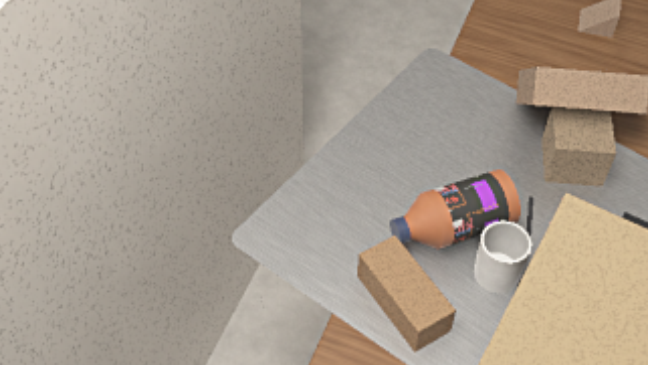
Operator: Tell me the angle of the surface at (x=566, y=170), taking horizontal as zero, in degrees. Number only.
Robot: 90
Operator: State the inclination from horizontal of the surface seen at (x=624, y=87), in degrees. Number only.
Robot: 44
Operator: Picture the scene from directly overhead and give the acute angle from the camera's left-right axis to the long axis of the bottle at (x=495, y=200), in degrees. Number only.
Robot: 21
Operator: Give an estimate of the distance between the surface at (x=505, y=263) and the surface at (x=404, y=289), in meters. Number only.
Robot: 0.11
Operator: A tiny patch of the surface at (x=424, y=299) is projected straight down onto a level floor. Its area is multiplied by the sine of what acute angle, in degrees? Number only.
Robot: 90
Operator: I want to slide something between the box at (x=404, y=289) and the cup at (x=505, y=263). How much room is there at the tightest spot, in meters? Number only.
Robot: 0.06
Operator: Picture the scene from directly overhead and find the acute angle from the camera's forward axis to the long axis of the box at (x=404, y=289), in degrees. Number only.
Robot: 32
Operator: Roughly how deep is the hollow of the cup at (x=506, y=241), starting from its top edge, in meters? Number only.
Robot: 0.06
